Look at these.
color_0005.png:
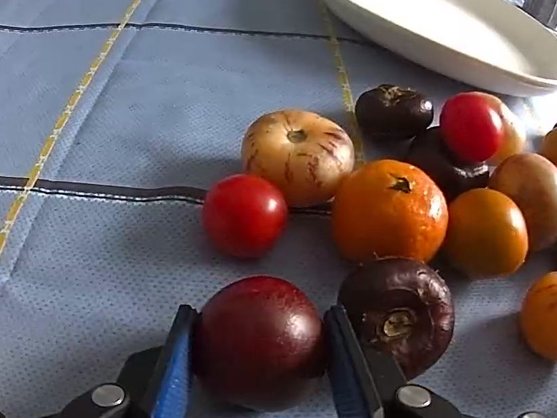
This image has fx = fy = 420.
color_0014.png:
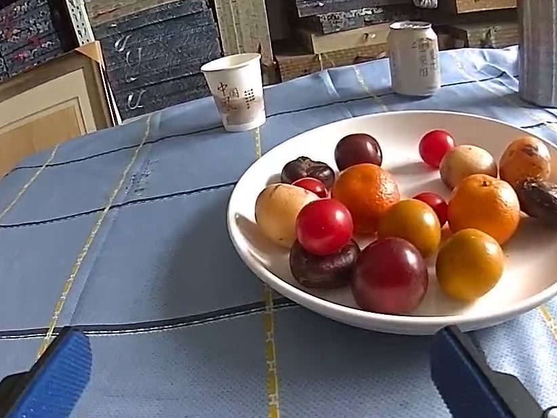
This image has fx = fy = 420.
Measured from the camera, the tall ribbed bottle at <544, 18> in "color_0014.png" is 14 inches away.
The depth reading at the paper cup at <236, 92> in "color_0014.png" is 19 inches.
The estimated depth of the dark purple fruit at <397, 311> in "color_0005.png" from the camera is 5 inches.
